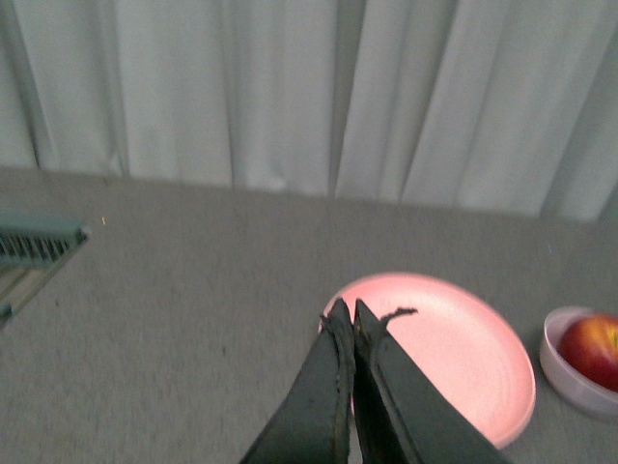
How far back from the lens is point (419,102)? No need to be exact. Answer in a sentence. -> The z-distance from the camera to point (419,102) is 64 cm.
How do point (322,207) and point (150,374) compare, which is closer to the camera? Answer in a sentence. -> Between point (322,207) and point (150,374), the lens is nearest to point (150,374).
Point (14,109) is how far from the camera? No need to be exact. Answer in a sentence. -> Looking through the camera, point (14,109) is about 71 cm away.
